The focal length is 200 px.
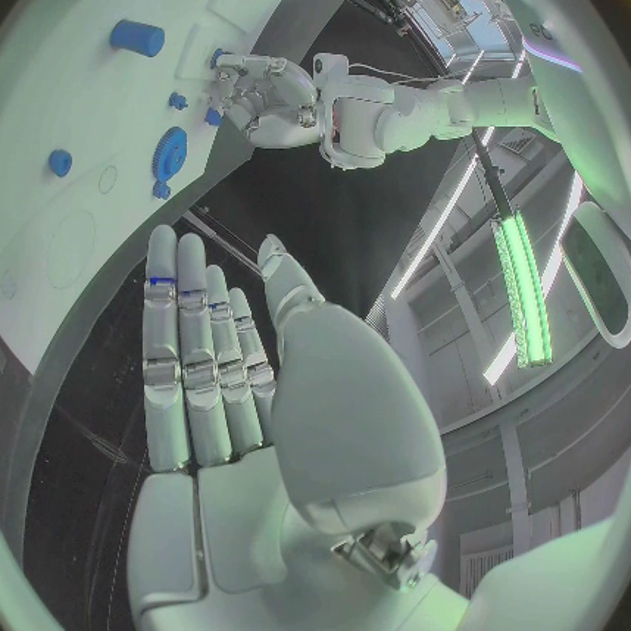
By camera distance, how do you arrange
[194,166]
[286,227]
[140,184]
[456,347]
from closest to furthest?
[140,184], [194,166], [286,227], [456,347]

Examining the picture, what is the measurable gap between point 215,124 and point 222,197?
68.2 centimetres

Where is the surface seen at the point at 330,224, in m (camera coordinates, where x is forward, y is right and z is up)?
(1.092, 0.087, 0.418)

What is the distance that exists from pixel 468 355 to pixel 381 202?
213.4 cm

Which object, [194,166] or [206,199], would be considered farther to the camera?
[206,199]

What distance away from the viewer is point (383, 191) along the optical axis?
43.59 inches

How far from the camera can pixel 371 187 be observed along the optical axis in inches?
42.10

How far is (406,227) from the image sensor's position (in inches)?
50.49

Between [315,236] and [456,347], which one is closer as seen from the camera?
[315,236]

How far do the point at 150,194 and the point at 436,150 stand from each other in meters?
1.614

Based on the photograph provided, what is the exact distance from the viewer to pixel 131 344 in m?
0.555

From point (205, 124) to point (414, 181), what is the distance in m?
1.320

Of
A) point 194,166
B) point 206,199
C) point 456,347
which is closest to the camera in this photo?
point 194,166

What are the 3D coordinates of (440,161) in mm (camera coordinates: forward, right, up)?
(1133, 920, 902)

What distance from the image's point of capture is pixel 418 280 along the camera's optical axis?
9.498 feet

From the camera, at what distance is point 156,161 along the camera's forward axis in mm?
162

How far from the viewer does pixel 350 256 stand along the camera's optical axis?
1.234 meters

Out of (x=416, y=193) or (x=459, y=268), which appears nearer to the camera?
(x=416, y=193)

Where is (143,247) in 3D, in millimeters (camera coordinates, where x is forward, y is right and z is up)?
(243, -281, 94)

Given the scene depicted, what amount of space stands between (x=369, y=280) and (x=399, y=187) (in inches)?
21.44

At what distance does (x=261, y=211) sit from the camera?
921 millimetres

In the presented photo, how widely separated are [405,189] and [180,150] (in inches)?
52.13

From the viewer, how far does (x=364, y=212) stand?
3.697 ft
